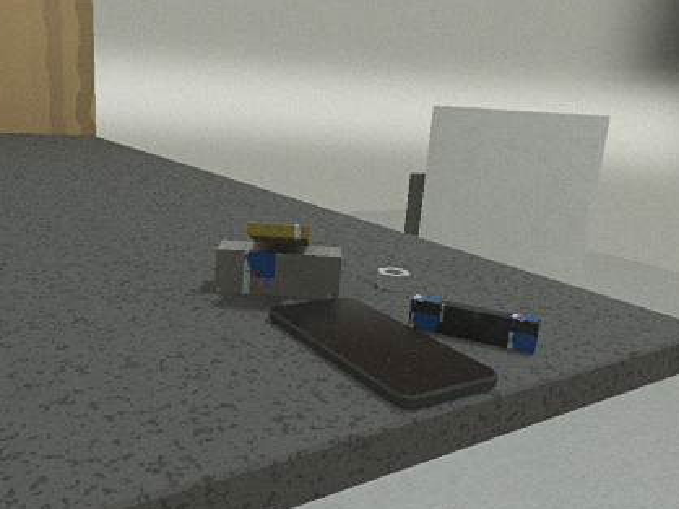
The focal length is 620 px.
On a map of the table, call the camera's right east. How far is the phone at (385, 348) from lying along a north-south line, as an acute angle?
~35°
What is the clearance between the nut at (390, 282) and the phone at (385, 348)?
~2.4 inches
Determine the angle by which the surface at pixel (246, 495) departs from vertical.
~0°
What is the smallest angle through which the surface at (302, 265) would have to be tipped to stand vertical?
~0°
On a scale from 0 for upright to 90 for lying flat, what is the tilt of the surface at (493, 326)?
~0°
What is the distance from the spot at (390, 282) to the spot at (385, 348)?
~6.0 inches
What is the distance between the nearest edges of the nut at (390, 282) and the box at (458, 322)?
~3.0 inches
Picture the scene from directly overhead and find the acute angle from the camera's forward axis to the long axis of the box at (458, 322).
~68°
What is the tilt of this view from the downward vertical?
~76°
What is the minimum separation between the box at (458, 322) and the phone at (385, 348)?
~0.4 inches
